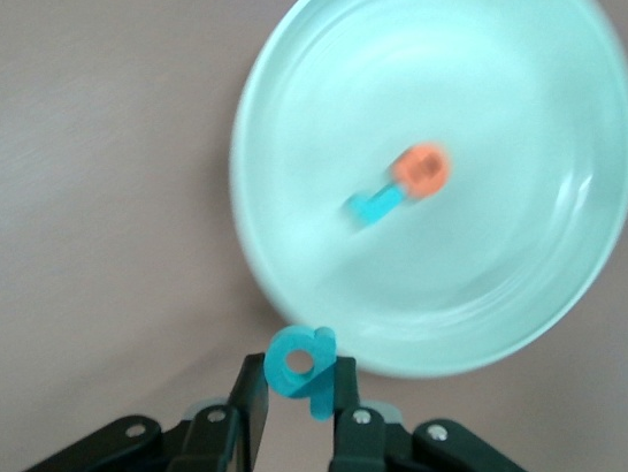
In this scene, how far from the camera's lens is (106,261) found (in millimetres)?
207

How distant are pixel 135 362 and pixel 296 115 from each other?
0.459 ft

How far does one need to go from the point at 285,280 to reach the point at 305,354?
3.5 centimetres

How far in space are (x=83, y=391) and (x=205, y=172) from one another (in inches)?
4.72

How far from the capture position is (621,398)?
27.7cm

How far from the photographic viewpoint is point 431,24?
0.205m

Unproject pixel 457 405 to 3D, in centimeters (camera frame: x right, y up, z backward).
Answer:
(8.3, -9.8, -25.6)

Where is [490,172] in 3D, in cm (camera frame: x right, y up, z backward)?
(9.2, 3.3, -22.7)

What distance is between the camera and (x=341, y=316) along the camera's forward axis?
218 mm

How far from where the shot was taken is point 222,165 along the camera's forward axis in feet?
0.681

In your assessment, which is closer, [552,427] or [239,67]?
[239,67]

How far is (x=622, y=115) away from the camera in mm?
212

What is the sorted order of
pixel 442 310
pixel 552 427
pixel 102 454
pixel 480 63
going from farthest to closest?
1. pixel 552 427
2. pixel 442 310
3. pixel 480 63
4. pixel 102 454

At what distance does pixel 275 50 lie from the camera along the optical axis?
18.0cm

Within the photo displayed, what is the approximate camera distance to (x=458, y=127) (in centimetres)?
21.9

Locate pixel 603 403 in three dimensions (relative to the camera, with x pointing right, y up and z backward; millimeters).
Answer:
(183, -106, -275)

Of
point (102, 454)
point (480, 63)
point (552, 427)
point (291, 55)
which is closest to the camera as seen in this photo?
point (102, 454)

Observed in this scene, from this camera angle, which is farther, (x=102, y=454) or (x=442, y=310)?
(x=442, y=310)

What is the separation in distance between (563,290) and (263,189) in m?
0.166

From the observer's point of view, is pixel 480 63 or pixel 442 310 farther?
pixel 442 310

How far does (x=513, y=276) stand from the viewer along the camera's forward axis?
0.239m

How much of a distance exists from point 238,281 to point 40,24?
138 mm

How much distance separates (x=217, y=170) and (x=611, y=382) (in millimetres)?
270
